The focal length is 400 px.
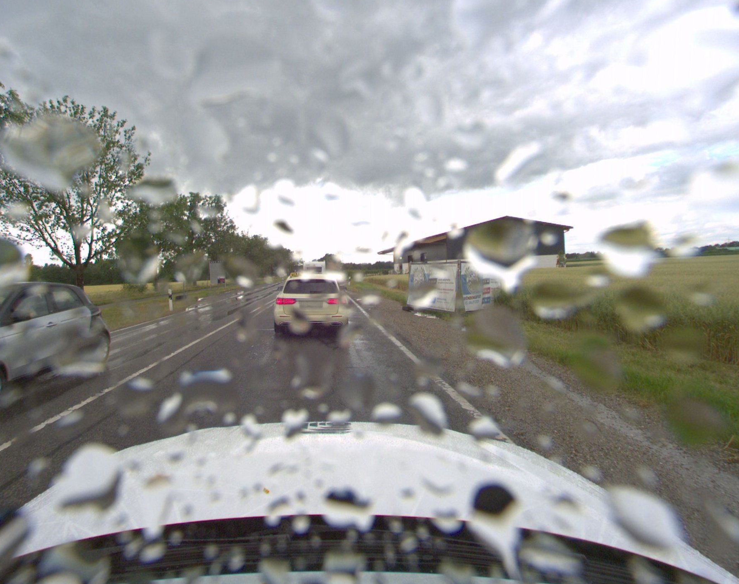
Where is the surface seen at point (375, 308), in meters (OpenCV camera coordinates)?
(0.13, 0.66, 17.38)

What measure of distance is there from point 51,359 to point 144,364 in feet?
4.48

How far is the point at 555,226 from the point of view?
80307 millimetres

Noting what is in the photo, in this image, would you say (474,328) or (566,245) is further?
(566,245)

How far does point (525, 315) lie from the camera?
14.1m

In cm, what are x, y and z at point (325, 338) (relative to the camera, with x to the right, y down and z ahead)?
(-103, 102, 905)

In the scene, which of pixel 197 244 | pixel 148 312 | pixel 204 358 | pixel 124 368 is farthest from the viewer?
pixel 197 244

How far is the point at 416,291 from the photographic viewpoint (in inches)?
665

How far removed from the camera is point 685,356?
8.13 metres

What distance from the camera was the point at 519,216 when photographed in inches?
3094

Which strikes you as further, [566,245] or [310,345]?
[566,245]

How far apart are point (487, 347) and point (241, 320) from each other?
7430 mm

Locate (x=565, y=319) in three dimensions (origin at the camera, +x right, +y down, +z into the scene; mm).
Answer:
(5185, 706, 11926)

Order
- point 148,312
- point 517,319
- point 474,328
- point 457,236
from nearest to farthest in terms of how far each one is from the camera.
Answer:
point 474,328 → point 517,319 → point 148,312 → point 457,236

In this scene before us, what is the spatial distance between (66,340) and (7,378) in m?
1.14

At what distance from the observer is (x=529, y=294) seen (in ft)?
45.2

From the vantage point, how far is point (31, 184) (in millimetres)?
21350

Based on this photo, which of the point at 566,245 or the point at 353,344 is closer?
the point at 353,344

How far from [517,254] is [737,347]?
75543mm

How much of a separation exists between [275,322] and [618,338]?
7563mm

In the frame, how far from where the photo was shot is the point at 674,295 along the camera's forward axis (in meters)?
10.1

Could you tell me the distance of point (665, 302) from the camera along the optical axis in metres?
9.54

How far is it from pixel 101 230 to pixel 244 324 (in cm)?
1961
